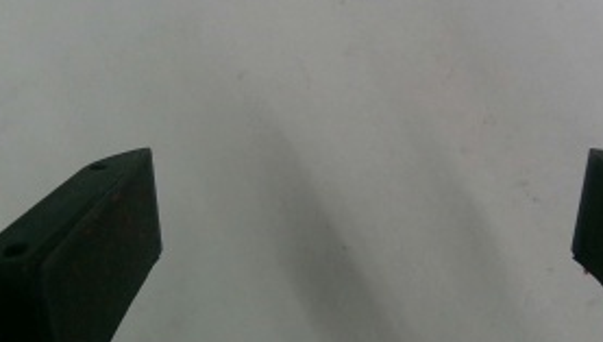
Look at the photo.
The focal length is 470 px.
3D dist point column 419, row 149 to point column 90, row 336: 4.3 inches
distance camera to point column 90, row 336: 2.9 inches
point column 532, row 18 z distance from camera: 5.9 inches
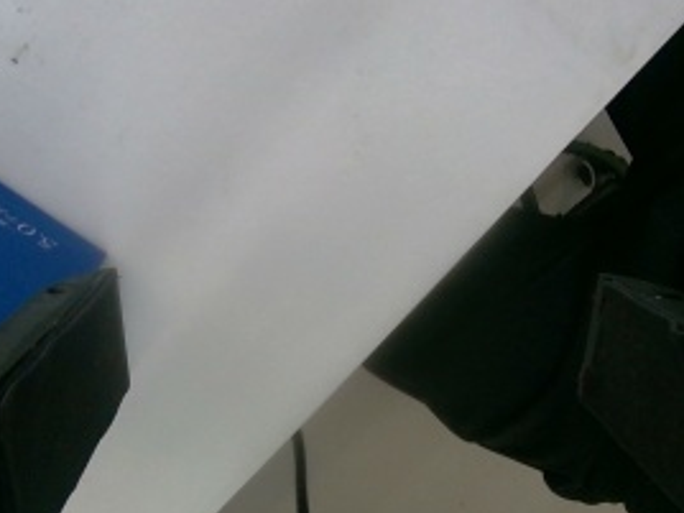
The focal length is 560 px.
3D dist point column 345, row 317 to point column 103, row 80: 6.4 inches
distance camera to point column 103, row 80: 9.5 inches
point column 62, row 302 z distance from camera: 3.3 inches
